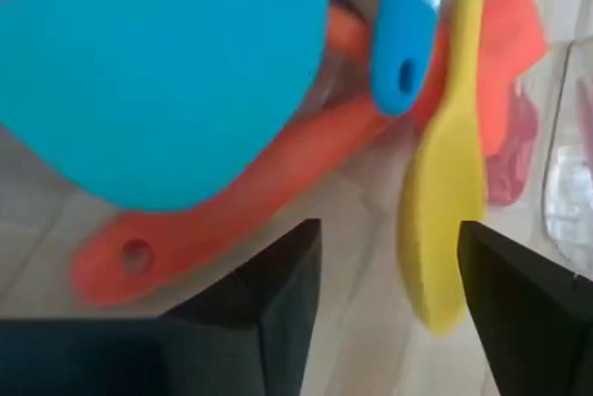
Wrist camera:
Across and up/down, how far is the orange plastic utensil at 178,239 from where the TCP is pointing?
Answer: 4.7 centimetres left and 1.2 centimetres up should do it.
How far does the TCP still need to travel forward to reach the level of the yellow spoon?
Answer: 0.6 centimetres ahead.
Relative to my gripper, is the yellow spoon on the left or the right?
Answer: Right, I think.
